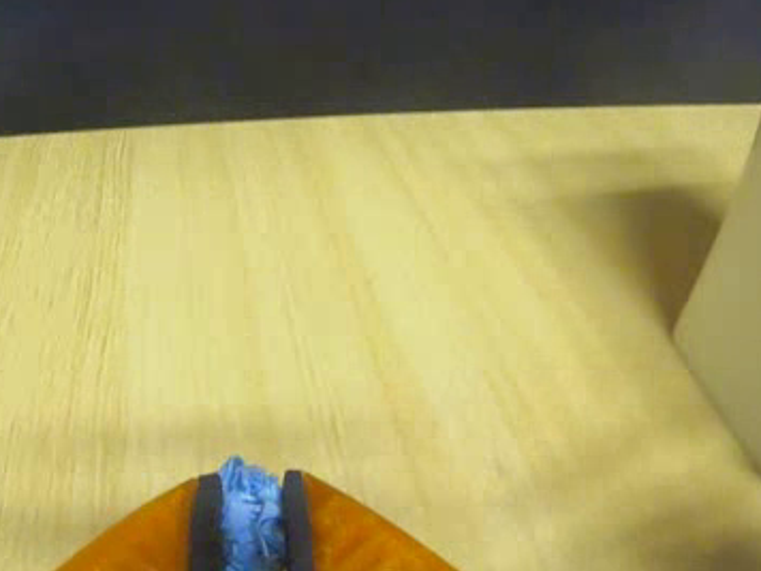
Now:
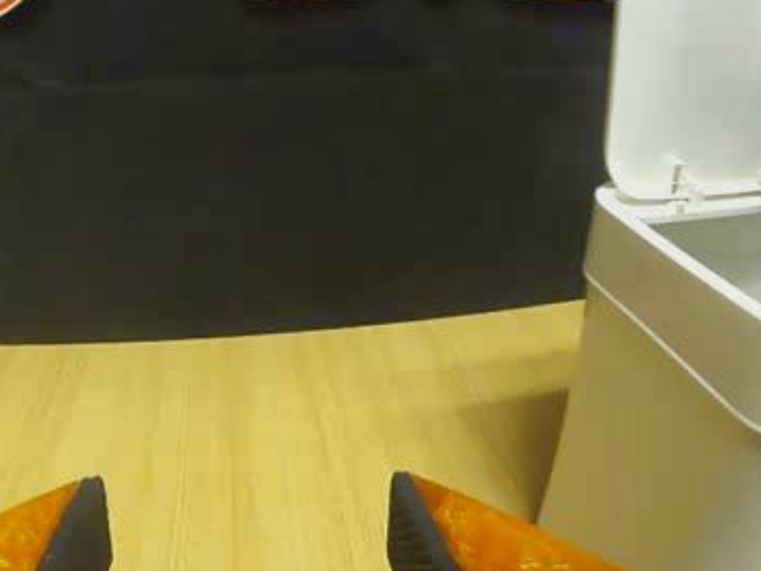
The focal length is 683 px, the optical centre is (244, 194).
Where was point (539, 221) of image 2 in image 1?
[613, 18]
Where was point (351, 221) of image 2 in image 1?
out of view
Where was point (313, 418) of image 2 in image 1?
[412, 209]
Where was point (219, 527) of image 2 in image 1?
[349, 329]
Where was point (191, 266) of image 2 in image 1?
[270, 39]
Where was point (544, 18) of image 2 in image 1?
out of view
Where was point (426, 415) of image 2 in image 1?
[529, 205]
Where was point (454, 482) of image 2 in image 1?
[568, 279]
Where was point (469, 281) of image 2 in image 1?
[547, 77]
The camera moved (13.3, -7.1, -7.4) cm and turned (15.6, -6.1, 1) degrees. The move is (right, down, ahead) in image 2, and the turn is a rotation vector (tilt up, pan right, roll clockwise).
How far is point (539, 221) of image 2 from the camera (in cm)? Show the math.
In image 1: (613, 18)
Lens distortion: too large to triangulate
Depth ≈ 64.6 cm
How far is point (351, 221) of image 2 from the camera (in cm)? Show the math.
In image 1: out of view, so can't triangulate
Depth ≈ 63.5 cm
